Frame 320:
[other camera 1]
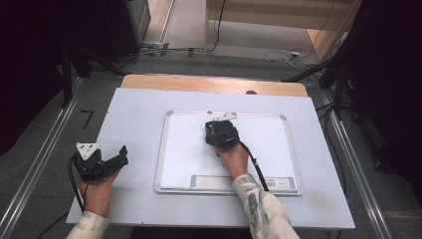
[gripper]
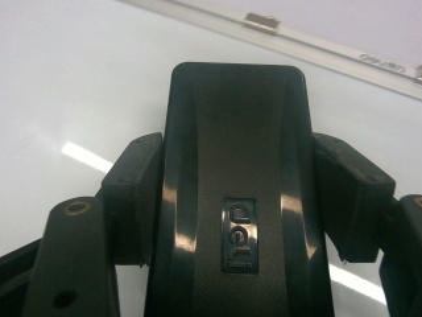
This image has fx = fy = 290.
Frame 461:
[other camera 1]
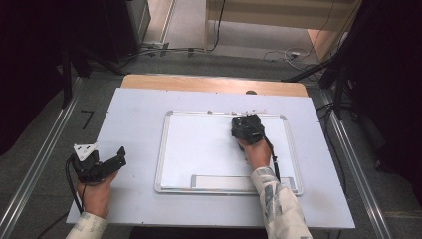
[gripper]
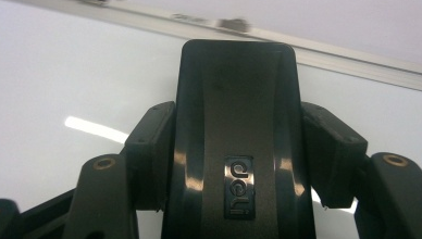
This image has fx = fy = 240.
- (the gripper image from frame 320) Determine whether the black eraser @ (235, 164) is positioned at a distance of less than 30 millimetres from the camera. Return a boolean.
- false
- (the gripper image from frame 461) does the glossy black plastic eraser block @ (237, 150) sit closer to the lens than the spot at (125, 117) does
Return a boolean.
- true
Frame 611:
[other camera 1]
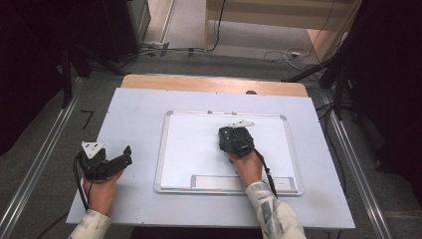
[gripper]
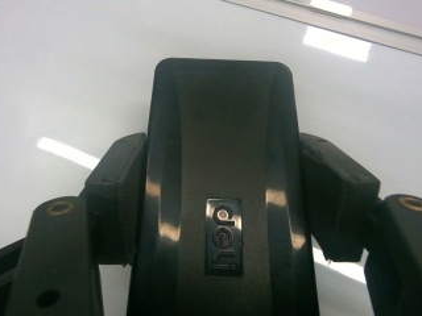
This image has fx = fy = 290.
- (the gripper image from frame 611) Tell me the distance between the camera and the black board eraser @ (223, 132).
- ~85 millimetres
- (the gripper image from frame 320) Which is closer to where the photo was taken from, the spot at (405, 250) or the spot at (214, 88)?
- the spot at (405, 250)
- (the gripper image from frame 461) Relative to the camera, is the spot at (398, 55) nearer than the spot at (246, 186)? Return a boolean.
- false
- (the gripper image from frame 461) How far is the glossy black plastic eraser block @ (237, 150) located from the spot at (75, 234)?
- ~48 millimetres
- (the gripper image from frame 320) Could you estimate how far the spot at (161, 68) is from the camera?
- ~146 millimetres
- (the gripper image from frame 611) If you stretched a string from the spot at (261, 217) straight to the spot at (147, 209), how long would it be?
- ~31 millimetres
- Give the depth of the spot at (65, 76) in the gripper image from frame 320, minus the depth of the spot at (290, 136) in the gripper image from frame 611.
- 58 millimetres
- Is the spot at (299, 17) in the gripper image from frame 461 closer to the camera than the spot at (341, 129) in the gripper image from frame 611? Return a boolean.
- false
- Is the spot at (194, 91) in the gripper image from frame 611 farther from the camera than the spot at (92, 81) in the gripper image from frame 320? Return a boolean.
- false
